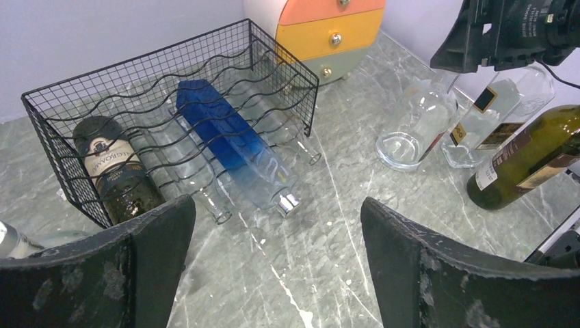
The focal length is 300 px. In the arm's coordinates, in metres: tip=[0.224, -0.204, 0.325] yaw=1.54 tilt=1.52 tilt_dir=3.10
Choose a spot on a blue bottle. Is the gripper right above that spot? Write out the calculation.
Blue bottle: at (260, 173)
Spot straight below the gripper: (262, 313)
Gap right in the picture ≈ -0.014 m
Gap up in the picture ≈ 0.176 m
Picture right, in the arm's axes = (cos(yaw), sin(yaw)) = (cos(1.54), sin(1.54)) = (0.031, 1.000)
Picture up, in the arm's axes = (-sin(yaw), cos(yaw)) = (-1.000, 0.031)
Move = gap right · picture right + gap up · picture up = -0.014 · (0.031, 1.000) + 0.176 · (-1.000, 0.031) = (-0.176, -0.009) m
Target = tip + move = (0.224, -0.204) + (-0.176, -0.009) = (0.048, -0.213) m
Length of the move = √((-0.176)² + (-0.009)²) = 0.176 m
Lined up (within 0.02 m)? 0.176 ≥ 0.02, so no
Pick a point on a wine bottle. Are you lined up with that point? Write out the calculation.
Wine bottle: at (129, 194)
Spot straight below the gripper: (262, 313)
Gap right in the picture ≈ -0.193 m
Gap up in the picture ≈ 0.132 m
Picture right, in the arm's axes = (cos(yaw), sin(yaw)) = (cos(1.54), sin(1.54)) = (0.031, 1.000)
Picture up, in the arm's axes = (-sin(yaw), cos(yaw)) = (-1.000, 0.031)
Move = gap right · picture right + gap up · picture up = -0.193 · (0.031, 1.000) + 0.132 · (-1.000, 0.031) = (-0.138, -0.189) m
Target = tip + move = (0.224, -0.204) + (-0.138, -0.189) = (0.086, -0.393) m
Length of the move = √((-0.138)² + (-0.189)²) = 0.234 m
Lined up (within 0.02 m)? 0.234 ≥ 0.02, so no
